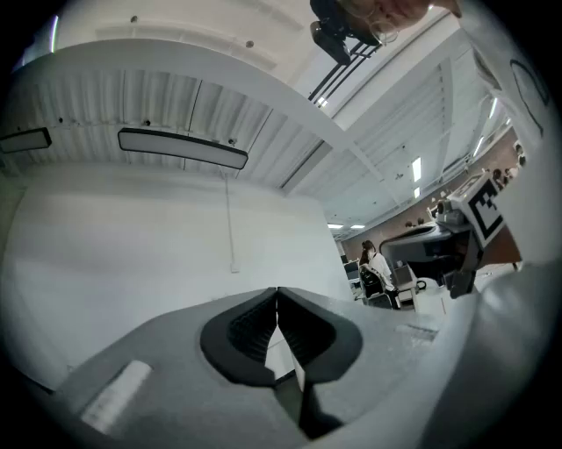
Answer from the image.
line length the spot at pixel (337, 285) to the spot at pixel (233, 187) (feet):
7.6
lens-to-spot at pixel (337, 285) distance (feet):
6.8
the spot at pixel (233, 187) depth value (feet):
6.0
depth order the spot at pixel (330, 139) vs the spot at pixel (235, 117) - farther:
spot at pixel (330, 139)
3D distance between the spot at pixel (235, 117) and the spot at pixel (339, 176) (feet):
7.1
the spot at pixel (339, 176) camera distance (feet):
8.2
